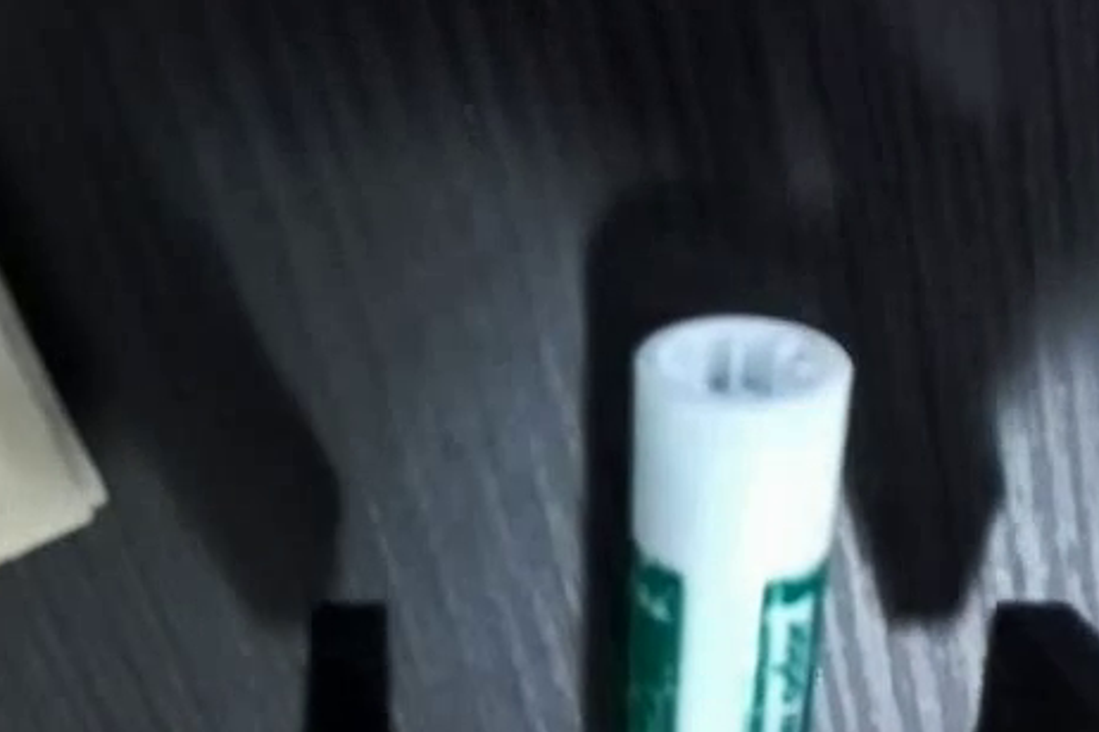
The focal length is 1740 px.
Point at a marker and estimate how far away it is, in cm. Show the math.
Location: (733, 669)
Endpoints: (620, 695), (812, 704)
Span in the image = √((812 - 620)² + (704 - 695)²) = 192 px
True span ≈ 1.7 cm
Depth = focal length · true span / span in the image = 1740 · 1.7 / 192 = 15.4 cm
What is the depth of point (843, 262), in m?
0.154
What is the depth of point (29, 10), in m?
0.142
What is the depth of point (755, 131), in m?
0.147
